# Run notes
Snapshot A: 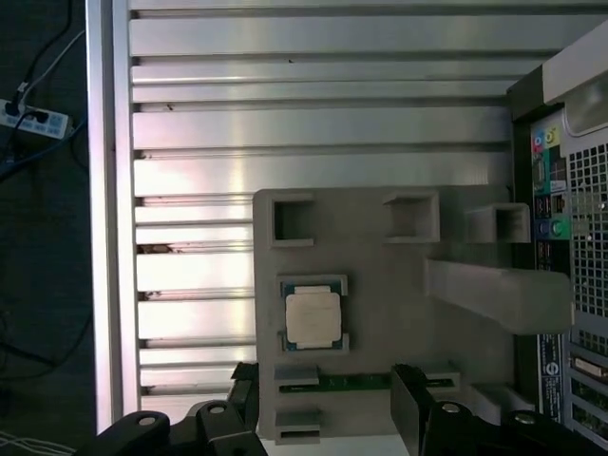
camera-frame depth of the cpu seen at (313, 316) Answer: 29.5 cm
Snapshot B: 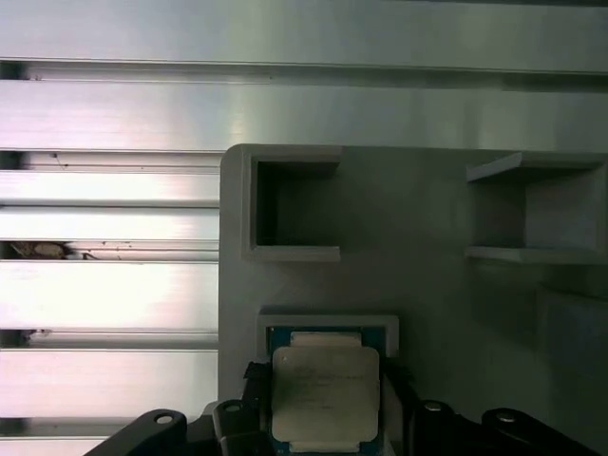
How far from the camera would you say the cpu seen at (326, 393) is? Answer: 14.4 cm
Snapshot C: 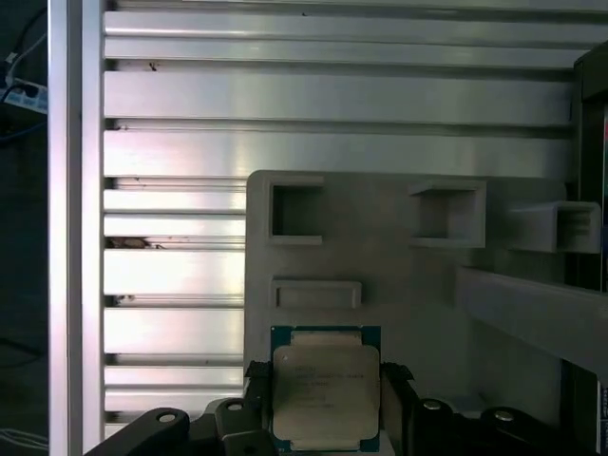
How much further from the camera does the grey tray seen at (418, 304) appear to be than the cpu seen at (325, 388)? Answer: 10.9 cm
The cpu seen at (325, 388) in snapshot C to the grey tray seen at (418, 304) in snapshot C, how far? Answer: 12.9 cm
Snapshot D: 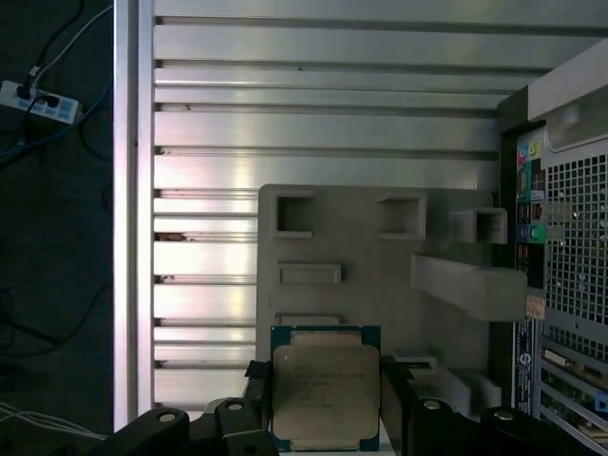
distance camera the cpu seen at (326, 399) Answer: 14.4 cm
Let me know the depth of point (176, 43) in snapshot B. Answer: 16.5 cm
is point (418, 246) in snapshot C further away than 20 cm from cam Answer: yes
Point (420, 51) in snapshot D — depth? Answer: 34.8 cm
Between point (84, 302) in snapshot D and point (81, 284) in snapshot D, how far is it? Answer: 5.6 cm
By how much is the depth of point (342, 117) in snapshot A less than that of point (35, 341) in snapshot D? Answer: 83.4 cm
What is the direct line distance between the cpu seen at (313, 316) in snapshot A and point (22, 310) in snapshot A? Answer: 118.6 cm
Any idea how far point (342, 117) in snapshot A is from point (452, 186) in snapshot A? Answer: 11.0 cm
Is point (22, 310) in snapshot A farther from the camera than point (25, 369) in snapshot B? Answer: yes
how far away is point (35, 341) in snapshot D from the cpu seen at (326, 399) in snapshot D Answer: 134.1 cm
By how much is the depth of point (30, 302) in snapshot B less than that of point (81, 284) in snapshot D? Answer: 97.9 cm
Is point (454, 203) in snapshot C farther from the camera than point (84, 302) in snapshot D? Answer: no
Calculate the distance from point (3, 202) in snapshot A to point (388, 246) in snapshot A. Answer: 124.4 cm
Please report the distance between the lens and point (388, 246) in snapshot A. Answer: 31.2 cm
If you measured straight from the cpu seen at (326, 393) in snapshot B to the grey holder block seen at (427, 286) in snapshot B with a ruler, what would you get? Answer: 6.3 cm
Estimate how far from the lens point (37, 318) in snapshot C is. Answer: 105.3 cm
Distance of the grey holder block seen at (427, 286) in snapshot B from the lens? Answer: 16.4 cm
